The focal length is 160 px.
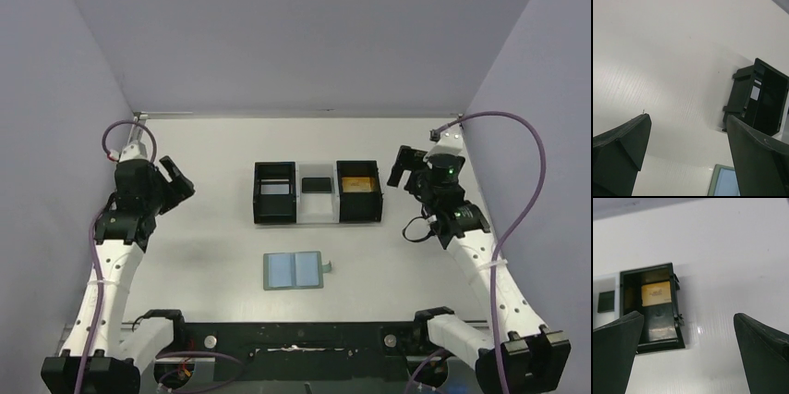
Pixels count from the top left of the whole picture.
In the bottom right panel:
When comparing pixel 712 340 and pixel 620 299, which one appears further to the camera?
pixel 712 340

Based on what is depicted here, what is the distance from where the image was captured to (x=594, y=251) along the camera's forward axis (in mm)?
475

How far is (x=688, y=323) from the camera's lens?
1.253ft

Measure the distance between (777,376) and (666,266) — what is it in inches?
11.83

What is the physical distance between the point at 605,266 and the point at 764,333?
0.48 meters

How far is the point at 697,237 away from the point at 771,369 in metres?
0.42

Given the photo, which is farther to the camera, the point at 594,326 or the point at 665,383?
the point at 594,326

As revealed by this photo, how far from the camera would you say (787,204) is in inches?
17.67

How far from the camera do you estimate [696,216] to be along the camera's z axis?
47.0 centimetres

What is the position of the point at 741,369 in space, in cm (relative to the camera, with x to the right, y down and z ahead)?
(10.7, 15.8, 34.0)

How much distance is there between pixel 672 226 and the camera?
0.47 metres

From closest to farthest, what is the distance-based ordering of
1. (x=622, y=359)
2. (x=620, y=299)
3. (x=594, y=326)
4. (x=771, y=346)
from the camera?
1. (x=771, y=346)
2. (x=622, y=359)
3. (x=620, y=299)
4. (x=594, y=326)

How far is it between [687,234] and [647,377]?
0.38 m

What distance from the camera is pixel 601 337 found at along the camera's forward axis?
0.08m

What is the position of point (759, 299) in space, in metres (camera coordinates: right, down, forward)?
(0.162, 0.009, 0.380)

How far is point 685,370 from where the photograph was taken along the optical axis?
35.2cm

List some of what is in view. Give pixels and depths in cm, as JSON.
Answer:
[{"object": "gold-orange card", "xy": [656, 293], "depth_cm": 40.0}, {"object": "black card", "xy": [607, 301], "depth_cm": 41.1}]

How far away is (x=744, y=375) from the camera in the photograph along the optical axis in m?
0.34
